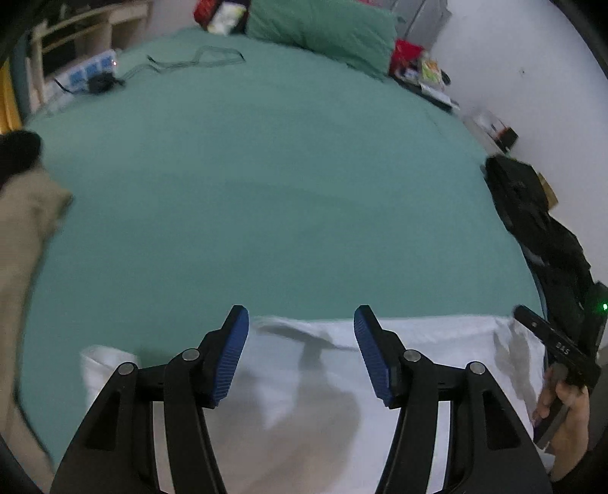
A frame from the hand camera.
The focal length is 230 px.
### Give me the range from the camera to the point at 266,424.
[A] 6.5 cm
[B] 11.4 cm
B

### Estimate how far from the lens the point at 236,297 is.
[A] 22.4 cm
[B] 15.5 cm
B

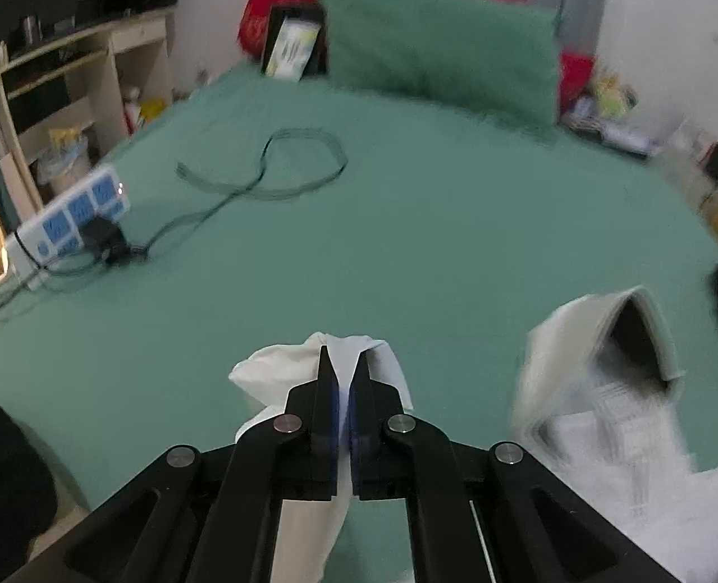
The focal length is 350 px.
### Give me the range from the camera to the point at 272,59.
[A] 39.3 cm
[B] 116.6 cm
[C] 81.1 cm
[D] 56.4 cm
C

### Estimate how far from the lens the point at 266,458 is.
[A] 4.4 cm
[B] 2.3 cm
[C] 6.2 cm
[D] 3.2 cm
C

